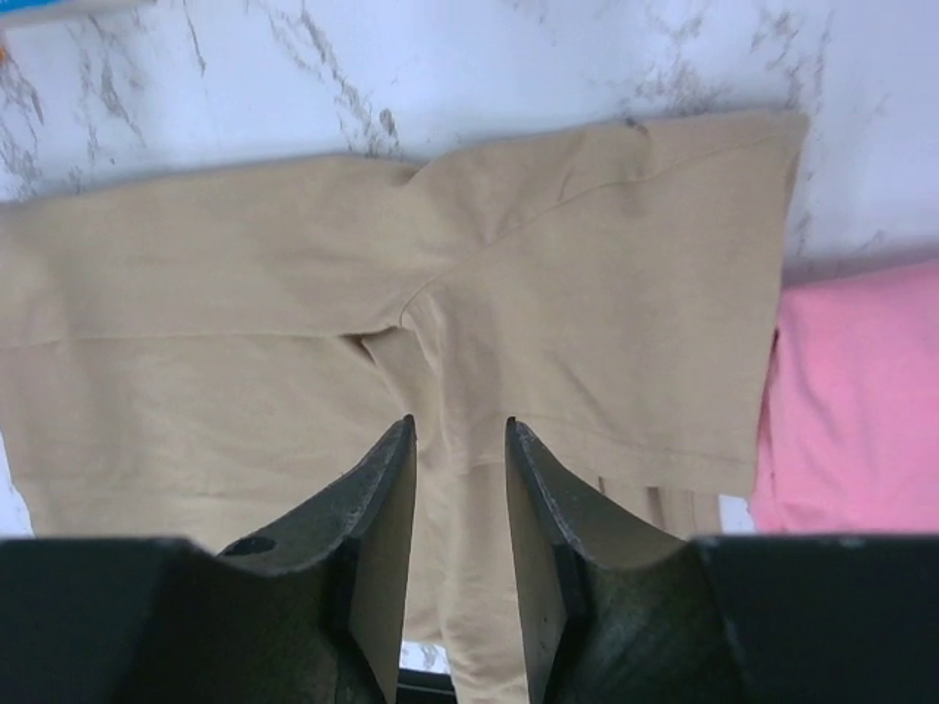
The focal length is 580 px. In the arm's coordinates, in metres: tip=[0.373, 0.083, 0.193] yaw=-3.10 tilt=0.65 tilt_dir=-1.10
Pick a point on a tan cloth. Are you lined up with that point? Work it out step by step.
Tan cloth: at (216, 336)
Where the gripper would land if it went straight down: (558, 307)
Offset right in the image ≈ -0.231 m
Offset up in the image ≈ -0.034 m
Image right, in the arm's axes = (cos(yaw), sin(yaw)) = (cos(-3.10), sin(-3.10)) = (-0.999, -0.042)
Image up, in the arm's axes = (-sin(yaw), cos(yaw)) = (0.042, -0.999)
Move = offset right × image right + offset up × image up = -0.231 × (-0.999, -0.042) + (-0.034) × (0.042, -0.999) = (0.229, 0.044) m
Target = tip + move = (0.373, 0.083) + (0.229, 0.044) = (0.602, 0.127) m
Distance to move = √(0.229² + 0.044²) = 0.233 m
Lined up (within 0.02 m)? 0.233 ≥ 0.02, so no
